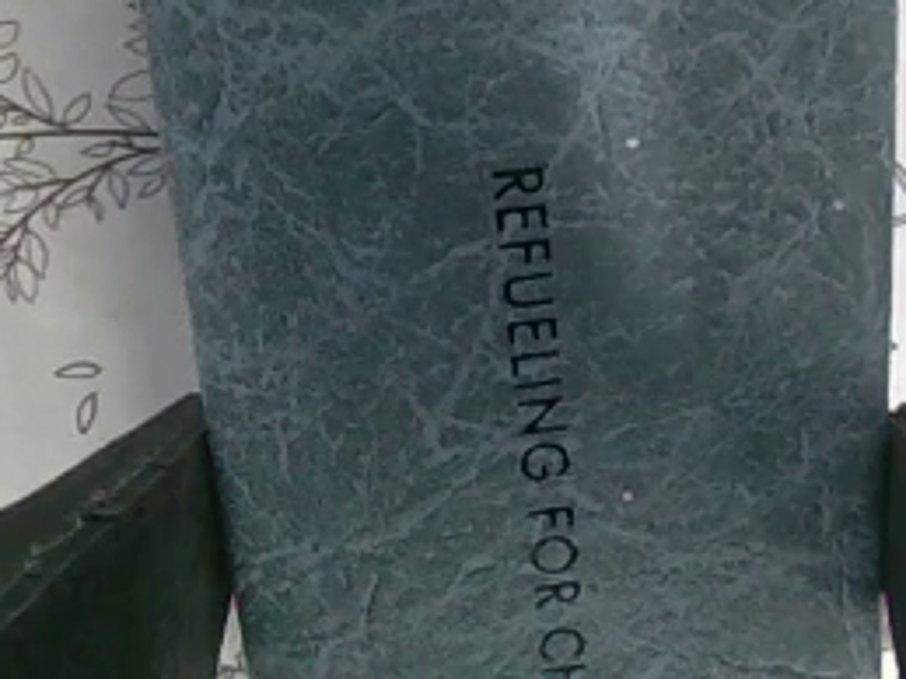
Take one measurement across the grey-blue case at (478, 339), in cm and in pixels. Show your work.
Actual span ≈ 6.5 cm
Edge pixels: (197, 339), (886, 339)
Span in the image = 886 - 197 = 689 px
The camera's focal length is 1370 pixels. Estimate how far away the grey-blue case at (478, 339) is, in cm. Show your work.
Distance = focal length * actual span / span in the image = 1370 * 6.5 / 689 = 12.9 cm
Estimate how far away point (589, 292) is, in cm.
12.6
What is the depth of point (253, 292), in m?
0.121
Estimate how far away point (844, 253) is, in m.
0.128
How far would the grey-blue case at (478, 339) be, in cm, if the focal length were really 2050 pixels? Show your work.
Distance = focal length * actual span / span in the image = 2050 * 6.5 / 689 = 19.3 cm
